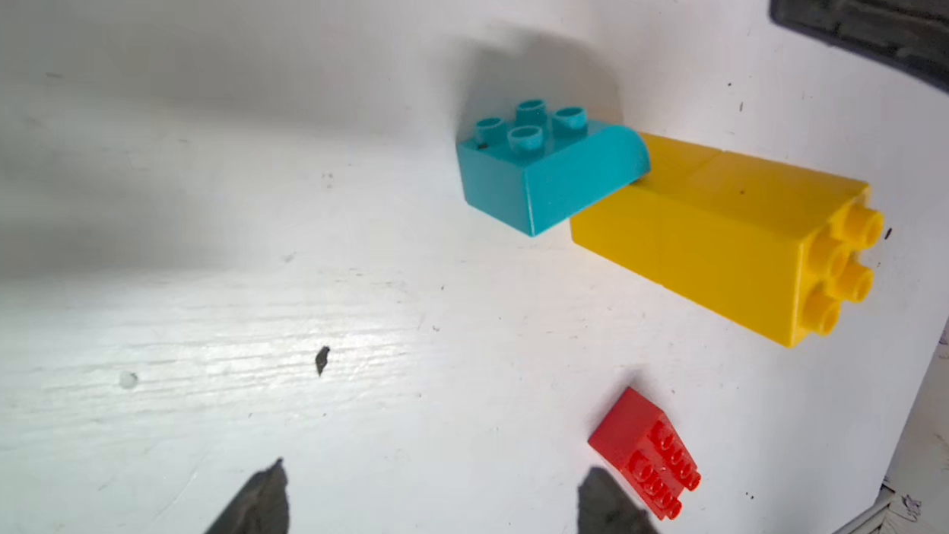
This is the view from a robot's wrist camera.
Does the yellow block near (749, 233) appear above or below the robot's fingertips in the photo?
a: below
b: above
b

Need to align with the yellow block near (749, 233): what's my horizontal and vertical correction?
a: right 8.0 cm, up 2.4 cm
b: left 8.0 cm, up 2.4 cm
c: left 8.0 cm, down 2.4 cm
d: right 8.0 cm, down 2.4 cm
a

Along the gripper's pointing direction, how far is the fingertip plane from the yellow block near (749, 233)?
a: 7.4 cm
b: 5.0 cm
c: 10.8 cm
b

